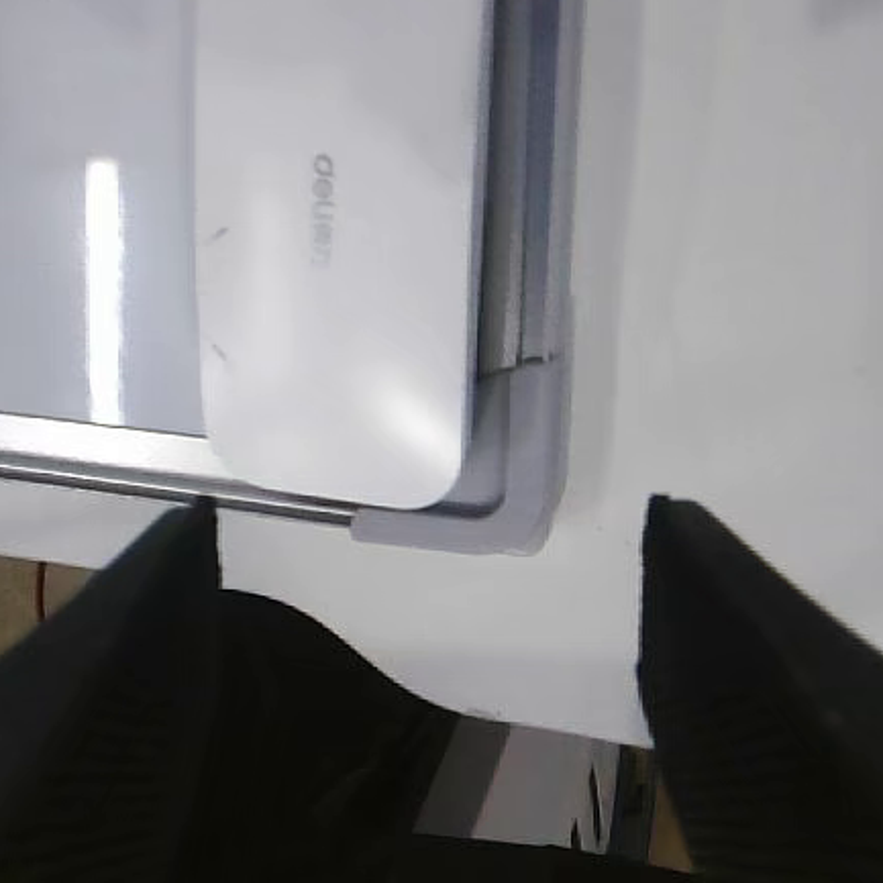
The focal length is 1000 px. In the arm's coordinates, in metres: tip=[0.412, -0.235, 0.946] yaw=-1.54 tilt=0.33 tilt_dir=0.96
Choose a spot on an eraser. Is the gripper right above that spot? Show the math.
Eraser: pixel (337, 211)
Spot straight below the gripper: (545, 359)
Offset right in the picture ≈ -0.041 m
Offset up in the picture ≈ 0.035 m
Picture right, in the arm's axes = (cos(yaw), sin(yaw)) = (cos(-1.54), sin(-1.54)) = (0.031, -1.000)
Picture up, in the arm's axes = (-sin(yaw), cos(yaw)) = (1.000, 0.031)
Move = offset right × picture right + offset up × picture up = -0.041 × (0.031, -1.000) + 0.035 × (1.000, 0.031) = (0.034, 0.042) m
New position = tip + move = (0.412, -0.235) + (0.034, 0.042) = (0.446, -0.193) m
Length of the move = √(0.034² + 0.042²) = 0.054 m
Lined up (within 0.02 m)? 0.054 ≥ 0.02, so no
